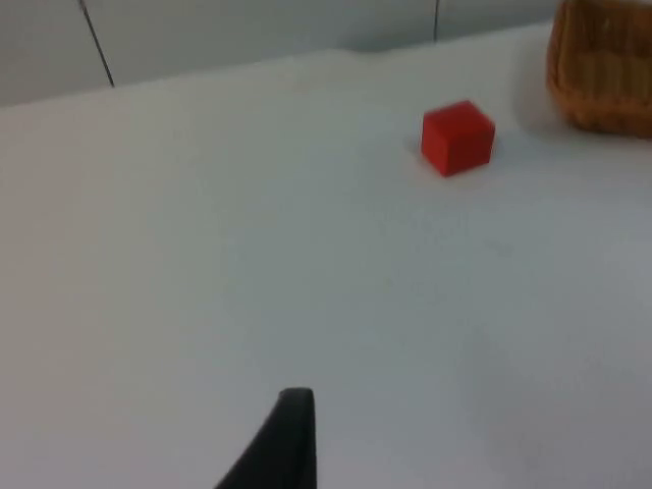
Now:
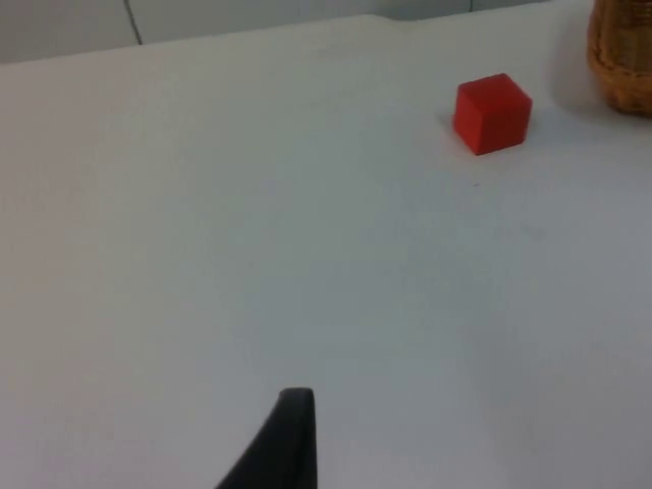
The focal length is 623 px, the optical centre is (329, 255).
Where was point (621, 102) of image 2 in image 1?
[581, 122]
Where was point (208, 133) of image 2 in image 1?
[182, 168]
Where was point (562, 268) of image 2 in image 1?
[532, 284]
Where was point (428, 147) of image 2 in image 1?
[398, 172]
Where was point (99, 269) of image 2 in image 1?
[77, 306]
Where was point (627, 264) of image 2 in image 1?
[593, 278]
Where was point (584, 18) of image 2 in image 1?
[542, 44]
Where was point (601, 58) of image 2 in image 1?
[560, 83]
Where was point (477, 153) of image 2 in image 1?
[444, 175]
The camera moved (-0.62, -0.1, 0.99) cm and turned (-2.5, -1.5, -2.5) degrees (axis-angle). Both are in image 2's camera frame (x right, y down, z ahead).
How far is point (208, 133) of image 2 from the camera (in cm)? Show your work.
Same point in image 1: (182, 168)
Lens distortion: small
Corrected for the turn = (182, 168) rotated by (2.5, 1.5, 2.5) degrees = (203, 135)
Parallax in x = 203 − 208 = -5 px, too small to triangulate
Depth by eye ≈ 61.1 cm
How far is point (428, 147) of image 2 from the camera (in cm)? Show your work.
Same point in image 1: (398, 172)
Lens distortion: small
Corrected for the turn = (398, 172) rotated by (2.5, 1.5, 2.5) degrees = (419, 147)
Parallax in x = 419 − 428 = -9 px, too small to triangulate
Depth by eye ≈ 58.7 cm
